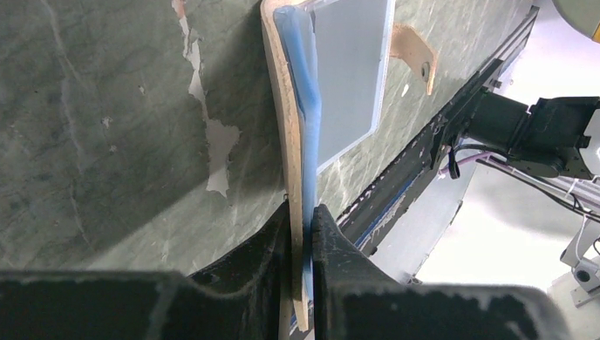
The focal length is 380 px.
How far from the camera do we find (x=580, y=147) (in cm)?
35.9

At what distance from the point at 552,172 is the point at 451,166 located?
0.341 ft

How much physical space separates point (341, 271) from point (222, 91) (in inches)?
3.28

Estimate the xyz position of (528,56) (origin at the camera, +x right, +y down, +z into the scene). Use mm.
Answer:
(414, -206, 651)

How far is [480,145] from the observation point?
455 millimetres

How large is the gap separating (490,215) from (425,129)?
2.722ft

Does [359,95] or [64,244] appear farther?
[359,95]

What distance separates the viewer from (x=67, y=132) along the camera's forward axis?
10.1 centimetres

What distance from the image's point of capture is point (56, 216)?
0.361 ft

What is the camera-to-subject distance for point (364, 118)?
0.763 feet

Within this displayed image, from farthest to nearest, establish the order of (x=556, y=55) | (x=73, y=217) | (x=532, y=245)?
(x=532, y=245)
(x=556, y=55)
(x=73, y=217)

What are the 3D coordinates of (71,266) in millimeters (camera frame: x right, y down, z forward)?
(-72, 30, 122)

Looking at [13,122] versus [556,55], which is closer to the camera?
[13,122]

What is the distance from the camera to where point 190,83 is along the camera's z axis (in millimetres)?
124

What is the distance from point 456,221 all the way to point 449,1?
3.052 ft

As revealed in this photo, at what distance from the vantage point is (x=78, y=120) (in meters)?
0.102

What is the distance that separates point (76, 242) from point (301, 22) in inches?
4.14

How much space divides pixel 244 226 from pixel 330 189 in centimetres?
7.9

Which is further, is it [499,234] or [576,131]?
[499,234]

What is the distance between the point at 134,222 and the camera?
133 millimetres

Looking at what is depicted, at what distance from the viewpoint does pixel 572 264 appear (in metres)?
0.781

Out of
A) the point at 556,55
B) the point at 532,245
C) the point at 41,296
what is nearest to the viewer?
the point at 41,296

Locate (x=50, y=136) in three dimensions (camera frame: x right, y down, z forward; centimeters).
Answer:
(-6.3, -0.9, 9.8)
